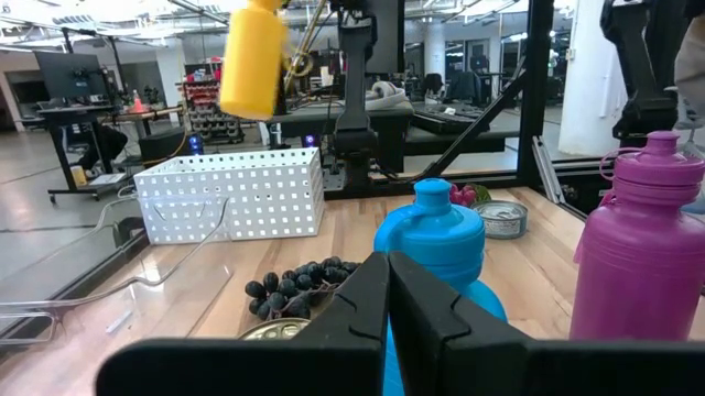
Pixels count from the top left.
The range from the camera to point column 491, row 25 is 4.246 meters.
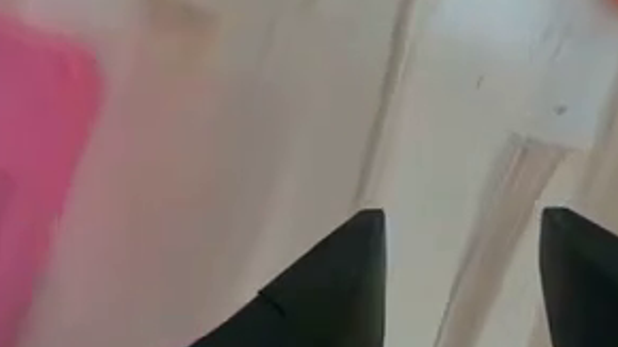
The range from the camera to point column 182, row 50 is 0.314 meters.
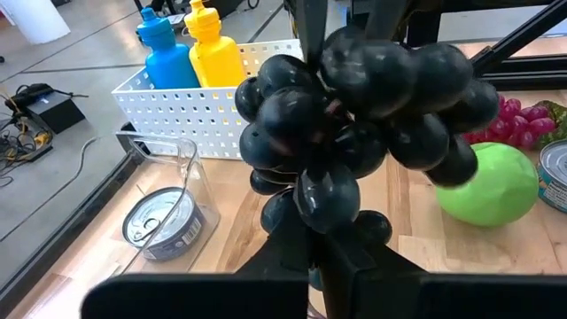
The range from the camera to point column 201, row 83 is 0.440 meters.
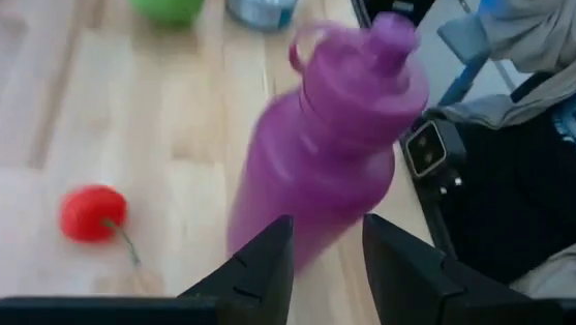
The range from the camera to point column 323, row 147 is 0.133 meters.
